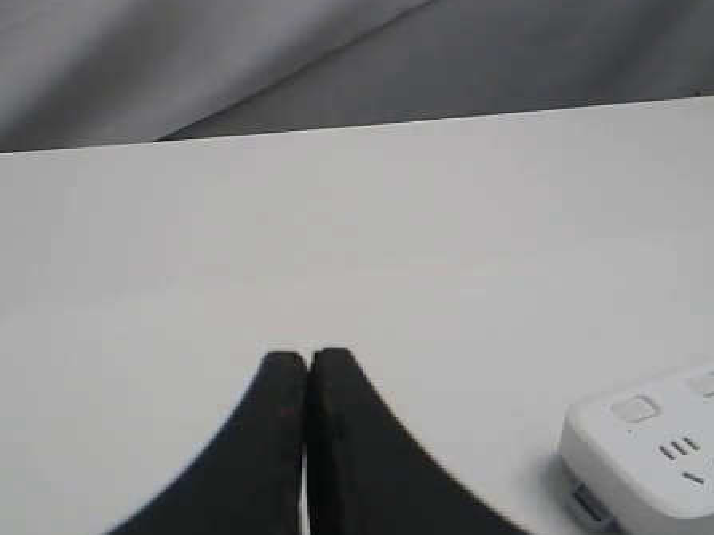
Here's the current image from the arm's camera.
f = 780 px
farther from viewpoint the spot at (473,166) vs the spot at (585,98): the spot at (585,98)
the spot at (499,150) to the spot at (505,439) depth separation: 252 mm
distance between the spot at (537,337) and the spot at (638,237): 129 mm
